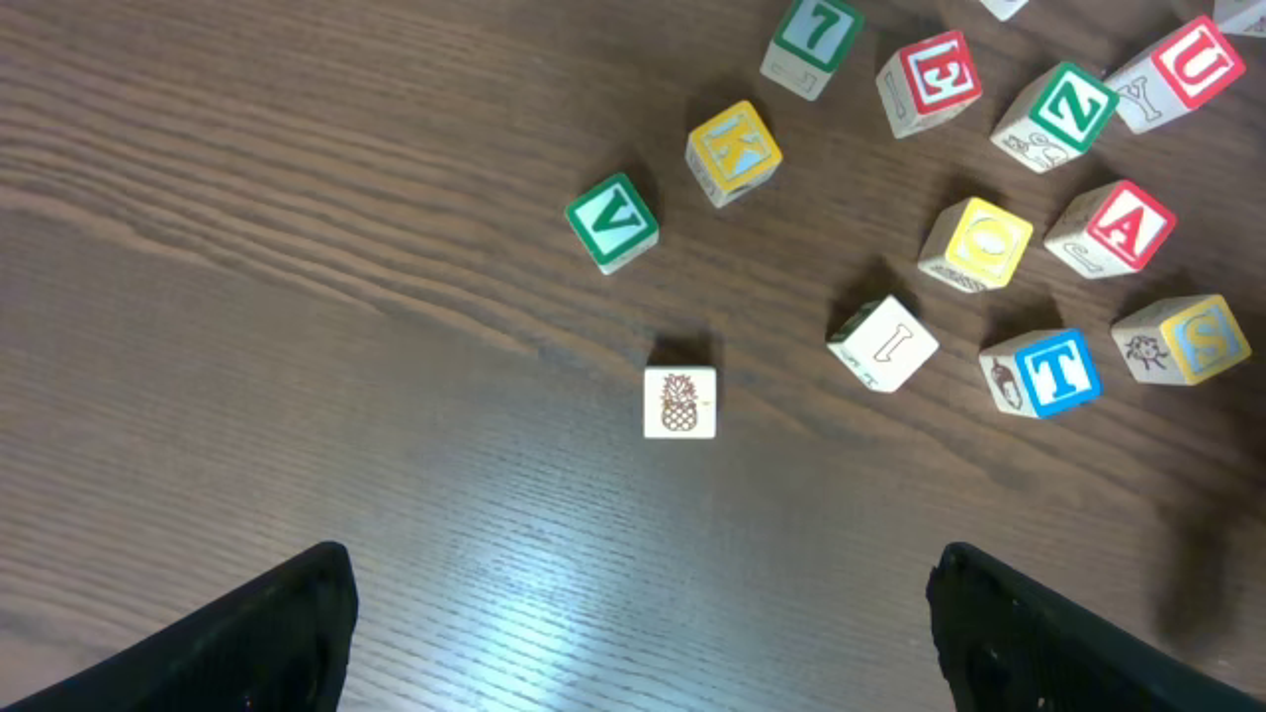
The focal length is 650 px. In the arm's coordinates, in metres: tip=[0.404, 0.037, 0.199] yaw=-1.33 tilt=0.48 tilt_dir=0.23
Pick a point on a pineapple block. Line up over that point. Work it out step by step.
Pineapple block: at (679, 416)
Going straight down, the gripper lands at: (633, 438)
Gap right in the picture ≈ 0.020 m
Gap up in the picture ≈ 0.013 m
Picture right, in the arm's axes = (cos(yaw), sin(yaw)) = (cos(-1.33), sin(-1.33)) = (0.238, -0.971)
Picture up, in the arm's axes = (-sin(yaw), cos(yaw)) = (0.971, 0.238)
Move = gap right × picture right + gap up × picture up = 0.020 × (0.238, -0.971) + 0.013 × (0.971, 0.238) = (0.017, -0.016) m
Target = tip + move = (0.404, 0.037) + (0.017, -0.016) = (0.421, 0.021) m
Distance to move = √(0.017² + (-0.016)²) = 0.023 m
Lined up before moving (within 0.02 m)? 0.023 ≥ 0.02, so no
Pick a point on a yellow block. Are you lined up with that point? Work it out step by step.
Yellow block: at (992, 234)
Going straight down, the gripper lands at: (633, 438)
Gap right in the picture ≈ 0.150 m
Gap up in the picture ≈ 0.091 m
Picture right, in the arm's axes = (cos(yaw), sin(yaw)) = (cos(-1.33), sin(-1.33)) = (0.238, -0.971)
Picture up, in the arm's axes = (-sin(yaw), cos(yaw)) = (0.971, 0.238)
Move = gap right × picture right + gap up × picture up = 0.150 × (0.238, -0.971) + 0.091 × (0.971, 0.238) = (0.124, -0.124) m
Target = tip + move = (0.404, 0.037) + (0.124, -0.124) = (0.528, -0.087) m
Distance to move = √(0.124² + (-0.124)²) = 0.175 m
Lined up (within 0.02 m)? 0.175 ≥ 0.02, so no
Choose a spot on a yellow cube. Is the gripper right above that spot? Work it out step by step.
Yellow cube: at (732, 149)
Going straight down, the gripper lands at: (633, 438)
Gap right in the picture ≈ 0.041 m
Gap up in the picture ≈ 0.125 m
Picture right, in the arm's axes = (cos(yaw), sin(yaw)) = (cos(-1.33), sin(-1.33)) = (0.238, -0.971)
Picture up, in the arm's axes = (-sin(yaw), cos(yaw)) = (0.971, 0.238)
Move = gap right × picture right + gap up × picture up = 0.041 × (0.238, -0.971) + 0.125 × (0.971, 0.238) = (0.131, -0.010) m
Target = tip + move = (0.404, 0.037) + (0.131, -0.010) = (0.535, 0.027) m
Distance to move = √(0.131² + (-0.010)²) = 0.131 m
Lined up (within 0.02 m)? 0.131 ≥ 0.02, so no
